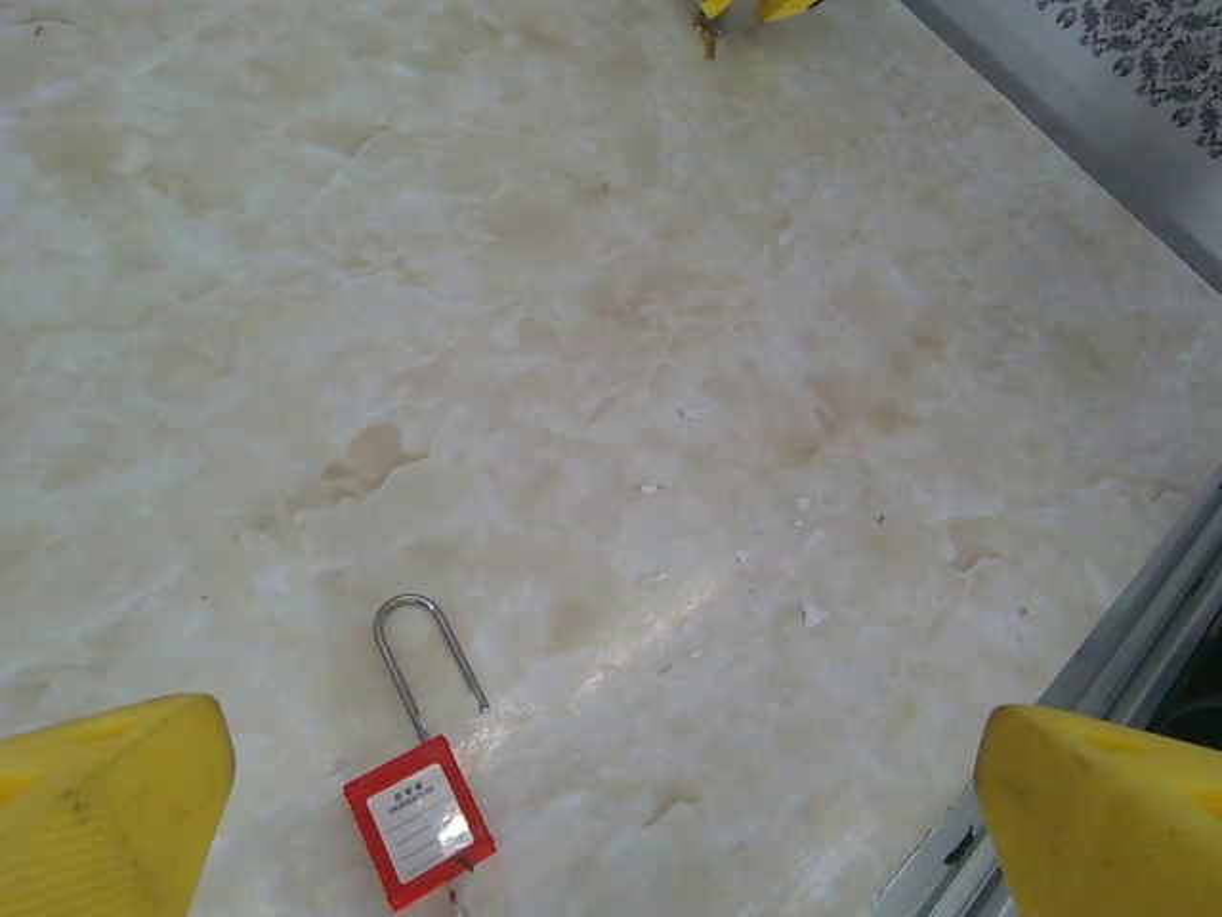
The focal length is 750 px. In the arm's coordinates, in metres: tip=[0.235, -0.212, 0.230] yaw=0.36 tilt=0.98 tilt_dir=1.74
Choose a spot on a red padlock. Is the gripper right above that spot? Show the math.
Red padlock: pixel (417, 831)
Where the gripper would land: (452, 826)
Error right in the image ≈ -0.011 m
Error up in the image ≈ -0.002 m
Image right, in the arm's axes = (cos(yaw), sin(yaw)) = (cos(0.36), sin(0.36)) = (0.936, 0.352)
Image up, in the arm's axes = (-sin(yaw), cos(yaw)) = (-0.352, 0.936)
Move = error right × image right + error up × image up = -0.011 × (0.936, 0.352) + (-0.002) × (-0.352, 0.936) = (-0.010, -0.006) m
New position = tip + move = (0.235, -0.212) + (-0.010, -0.006) = (0.225, -0.218) m
Distance to move = √((-0.010)² + (-0.006)²) = 0.012 m
Lined up (within 0.02 m)? 0.012 < 0.02, so yes
